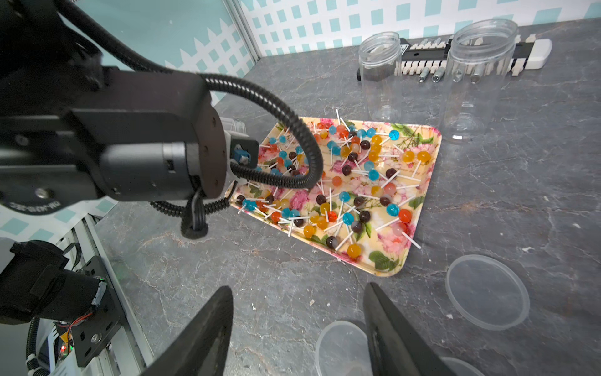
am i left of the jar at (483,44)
yes
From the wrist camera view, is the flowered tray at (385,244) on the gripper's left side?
no
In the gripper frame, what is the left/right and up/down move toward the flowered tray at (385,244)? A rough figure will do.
right: 102 mm and down: 80 mm
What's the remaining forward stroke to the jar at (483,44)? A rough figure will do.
196 mm
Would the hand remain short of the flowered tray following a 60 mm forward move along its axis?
yes
